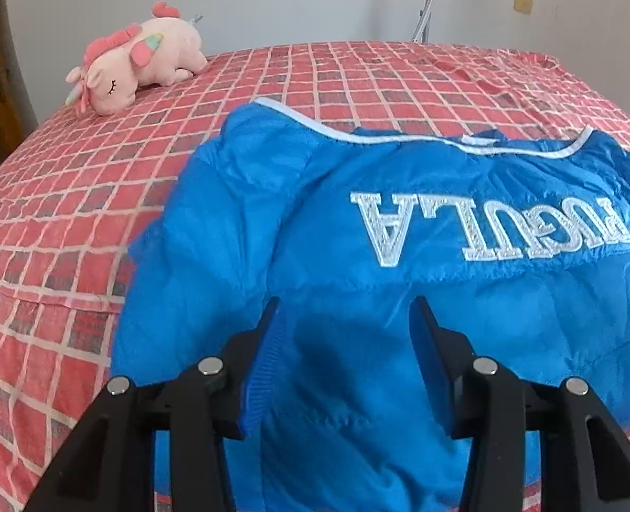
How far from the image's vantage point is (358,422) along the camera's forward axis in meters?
0.117

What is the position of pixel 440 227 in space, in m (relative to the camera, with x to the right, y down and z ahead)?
(0.069, -0.015, 0.169)

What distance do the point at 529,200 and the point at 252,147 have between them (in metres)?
0.195

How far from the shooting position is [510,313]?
0.133 m

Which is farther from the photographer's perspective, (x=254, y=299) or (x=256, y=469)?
(x=254, y=299)

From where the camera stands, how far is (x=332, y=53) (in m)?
0.593

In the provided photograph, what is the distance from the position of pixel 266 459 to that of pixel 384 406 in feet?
0.173

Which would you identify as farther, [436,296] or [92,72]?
[92,72]

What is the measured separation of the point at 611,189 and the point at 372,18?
108.8 cm

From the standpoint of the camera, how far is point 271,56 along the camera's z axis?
60.5 cm

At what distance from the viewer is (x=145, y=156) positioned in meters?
0.351

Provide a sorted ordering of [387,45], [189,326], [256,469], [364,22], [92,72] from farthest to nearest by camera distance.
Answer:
[364,22] → [387,45] → [92,72] → [189,326] → [256,469]

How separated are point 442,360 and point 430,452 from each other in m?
0.057

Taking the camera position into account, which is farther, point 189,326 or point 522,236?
point 522,236

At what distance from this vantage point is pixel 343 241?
16.9 cm

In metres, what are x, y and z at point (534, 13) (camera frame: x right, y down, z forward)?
(0.878, -0.980, 0.797)

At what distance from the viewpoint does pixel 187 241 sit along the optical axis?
0.497 ft

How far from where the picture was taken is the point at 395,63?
1.747ft

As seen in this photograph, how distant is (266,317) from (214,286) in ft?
0.164

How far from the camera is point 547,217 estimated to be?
0.577 feet

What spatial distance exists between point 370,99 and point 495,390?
43.3 centimetres

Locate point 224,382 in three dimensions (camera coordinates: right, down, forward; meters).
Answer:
(-0.024, 0.033, 0.077)

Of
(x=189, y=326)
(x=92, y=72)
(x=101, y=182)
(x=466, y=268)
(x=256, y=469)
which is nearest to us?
(x=256, y=469)
